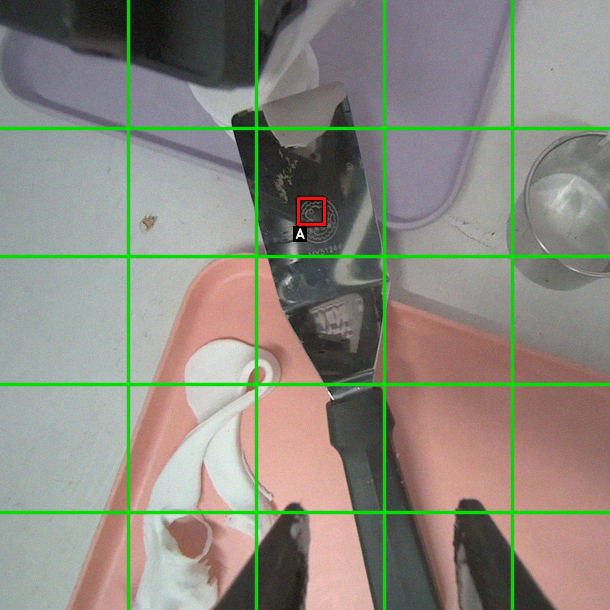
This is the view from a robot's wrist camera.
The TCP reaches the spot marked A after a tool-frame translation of 0.025m left, 0.057m up and 0.105m forward.
